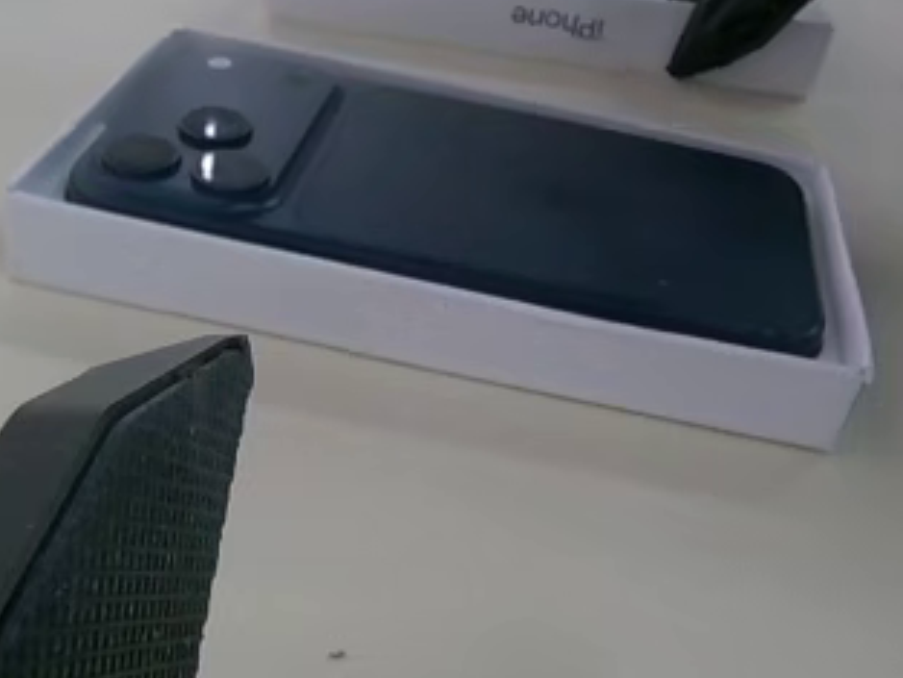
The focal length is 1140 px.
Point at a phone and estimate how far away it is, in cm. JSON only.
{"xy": [240, 142], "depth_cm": 25.0}
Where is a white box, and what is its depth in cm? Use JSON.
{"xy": [517, 4], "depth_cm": 37.6}
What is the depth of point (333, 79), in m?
0.283
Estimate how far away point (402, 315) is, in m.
0.232
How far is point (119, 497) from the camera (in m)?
0.074
